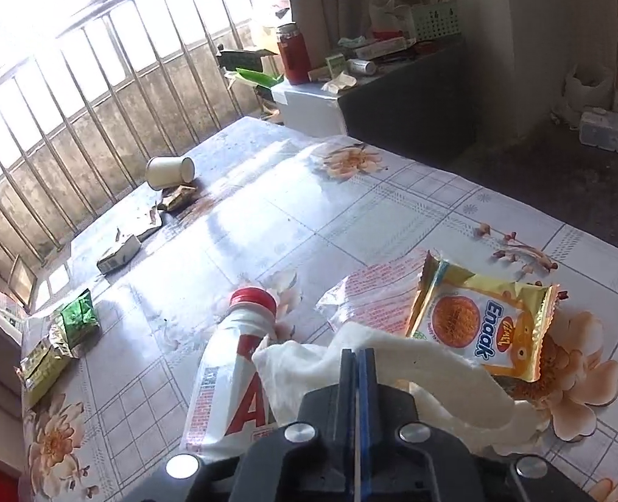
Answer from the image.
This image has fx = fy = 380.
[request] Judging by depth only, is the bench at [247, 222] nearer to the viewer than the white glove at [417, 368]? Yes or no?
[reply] no
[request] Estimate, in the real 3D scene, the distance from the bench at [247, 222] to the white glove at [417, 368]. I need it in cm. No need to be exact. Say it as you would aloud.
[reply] thirty-five centimetres
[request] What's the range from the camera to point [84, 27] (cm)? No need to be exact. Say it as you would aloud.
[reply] one hundred forty-three centimetres
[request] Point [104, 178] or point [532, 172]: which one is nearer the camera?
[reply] point [532, 172]
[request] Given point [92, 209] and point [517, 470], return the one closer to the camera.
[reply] point [517, 470]
